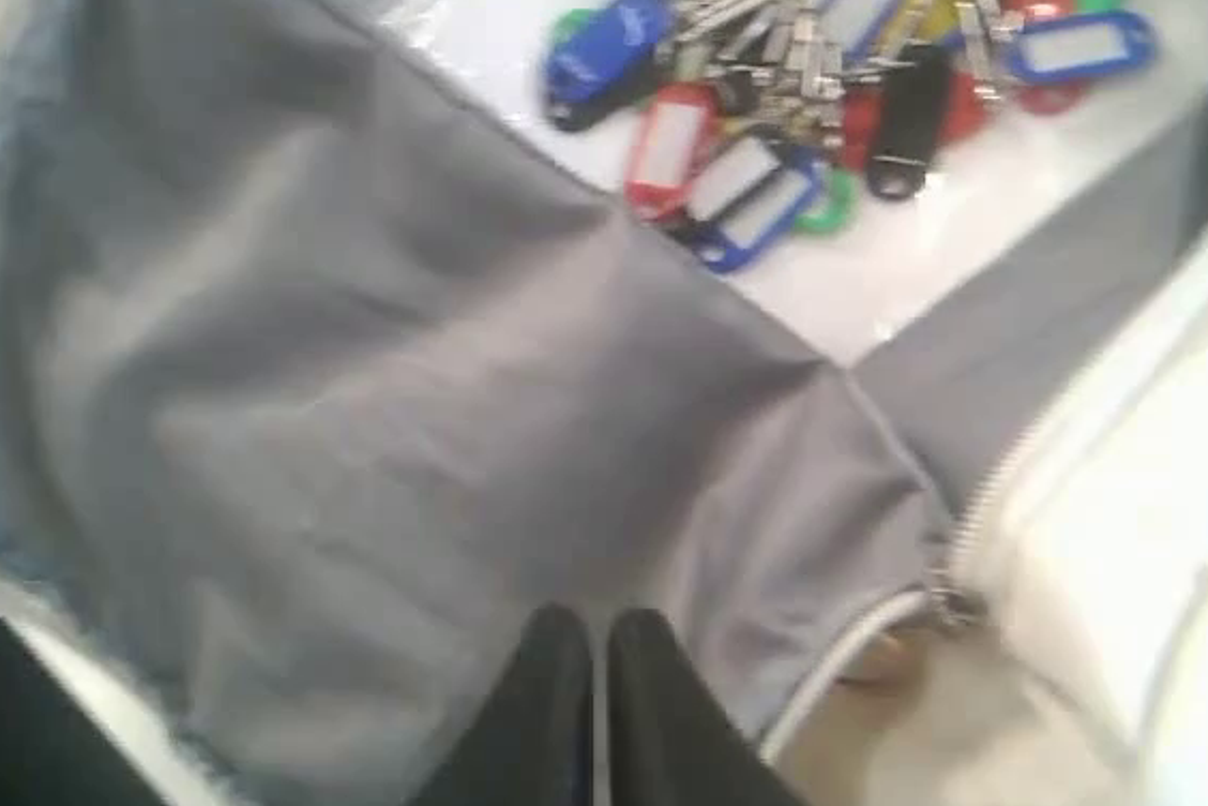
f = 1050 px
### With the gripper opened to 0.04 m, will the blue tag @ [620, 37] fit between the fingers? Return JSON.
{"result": true}

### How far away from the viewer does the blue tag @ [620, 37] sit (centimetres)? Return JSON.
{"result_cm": 34.8}

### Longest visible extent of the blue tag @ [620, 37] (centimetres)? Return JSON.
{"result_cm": 5.0}

